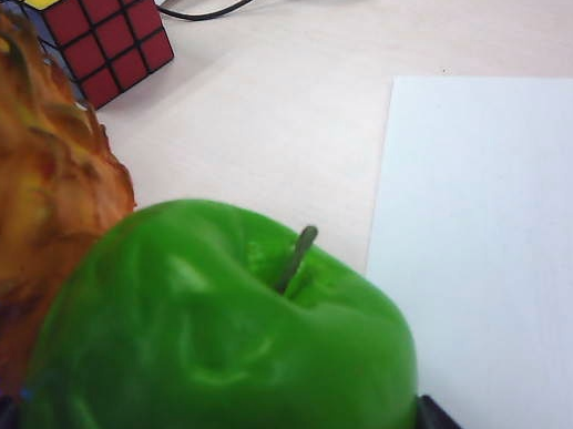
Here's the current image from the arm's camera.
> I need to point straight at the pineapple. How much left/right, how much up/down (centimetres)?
left: 4.2 centimetres; up: 3.3 centimetres
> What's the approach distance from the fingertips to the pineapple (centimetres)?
about 2.7 centimetres
